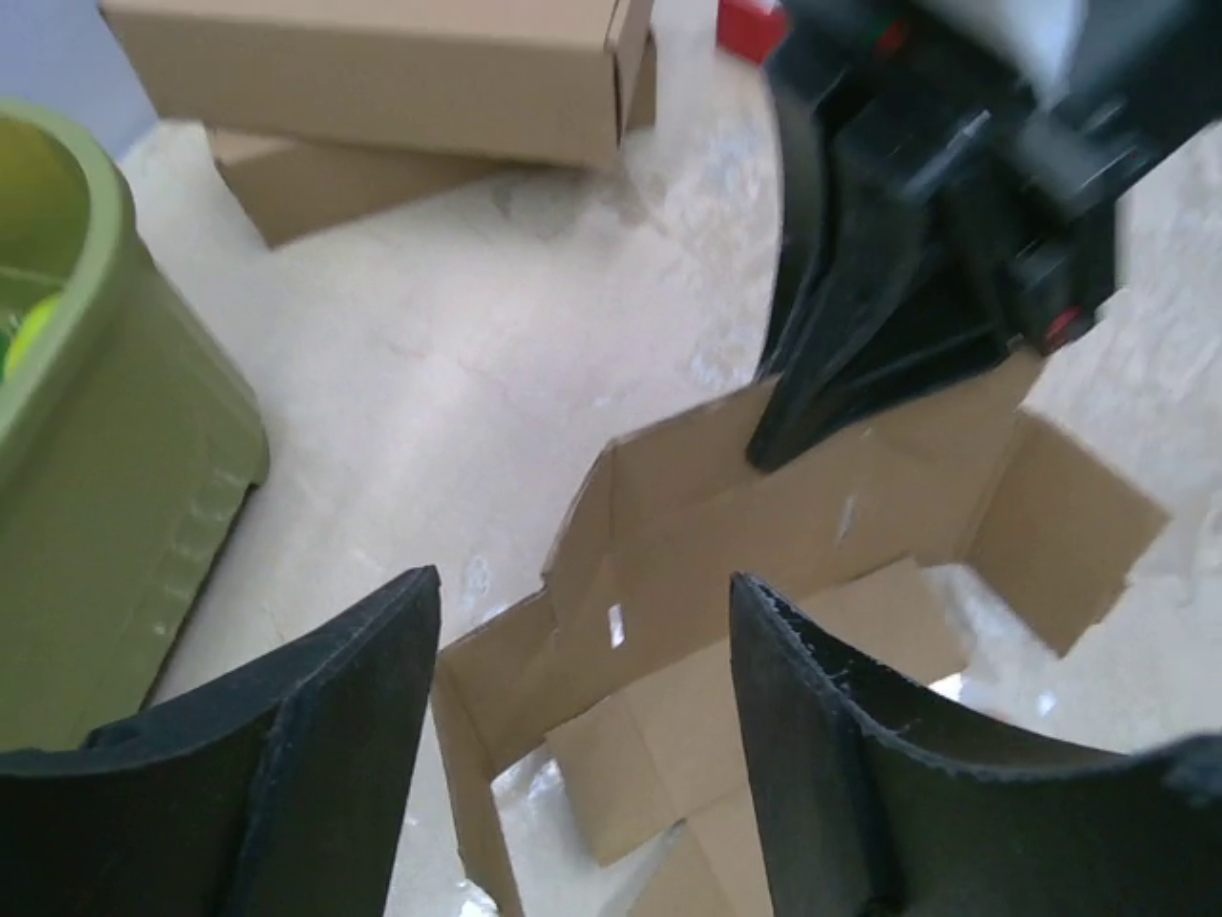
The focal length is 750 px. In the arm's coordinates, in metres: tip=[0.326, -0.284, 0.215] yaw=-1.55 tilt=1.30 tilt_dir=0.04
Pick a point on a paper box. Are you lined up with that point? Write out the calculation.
Paper box: at (294, 186)
Going straight down, the gripper lands at: (628, 717)
Error right in the image ≈ -0.187 m
Error up in the image ≈ 0.286 m
Image right, in the arm's axes = (cos(yaw), sin(yaw)) = (cos(-1.55), sin(-1.55)) = (0.021, -1.000)
Image up, in the arm's axes = (-sin(yaw), cos(yaw)) = (1.000, 0.021)
Move = error right × image right + error up × image up = -0.187 × (0.021, -1.000) + 0.286 × (1.000, 0.021) = (0.282, 0.193) m
Goal = tip + move = (0.326, -0.284) + (0.282, 0.193) = (0.608, -0.091) m
Distance to move = √(0.282² + 0.193²) = 0.342 m
Lined up (within 0.02 m)? 0.342 ≥ 0.02, so no
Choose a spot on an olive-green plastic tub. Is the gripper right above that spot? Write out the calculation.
Olive-green plastic tub: at (134, 444)
Going straight down, the gripper lands at: (628, 717)
Error right in the image ≈ -0.176 m
Error up in the image ≈ 0.083 m
Image right, in the arm's axes = (cos(yaw), sin(yaw)) = (cos(-1.55), sin(-1.55)) = (0.021, -1.000)
Image up, in the arm's axes = (-sin(yaw), cos(yaw)) = (1.000, 0.021)
Move = error right × image right + error up × image up = -0.176 × (0.021, -1.000) + 0.083 × (1.000, 0.021) = (0.079, 0.178) m
Goal = tip + move = (0.326, -0.284) + (0.079, 0.178) = (0.405, -0.106) m
Distance to move = √(0.079² + 0.178²) = 0.195 m
Lined up (within 0.02 m)? 0.195 ≥ 0.02, so no
